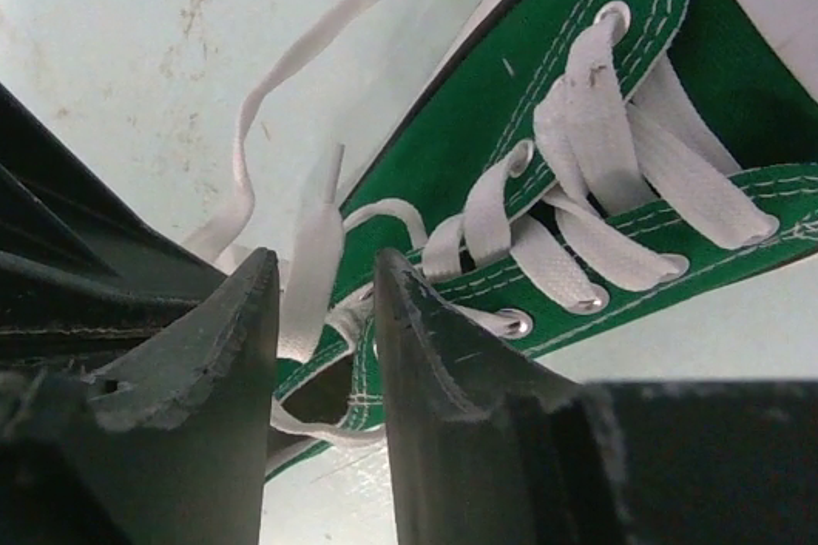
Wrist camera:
From the hand's current position, the shoe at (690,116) is to the right.
Counting only the direction the gripper points, the shoe is ahead of the jaw tips by 8 mm.
